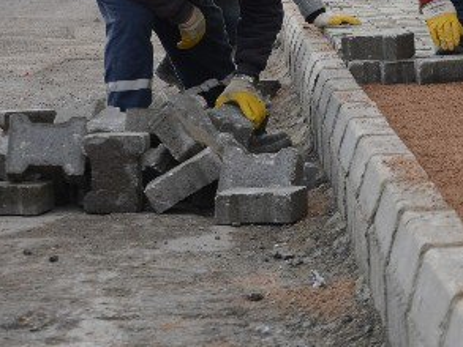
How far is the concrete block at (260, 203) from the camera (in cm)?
667.2
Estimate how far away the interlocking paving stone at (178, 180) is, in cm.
681.6
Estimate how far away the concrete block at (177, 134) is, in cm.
690.2
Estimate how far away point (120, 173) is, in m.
6.914
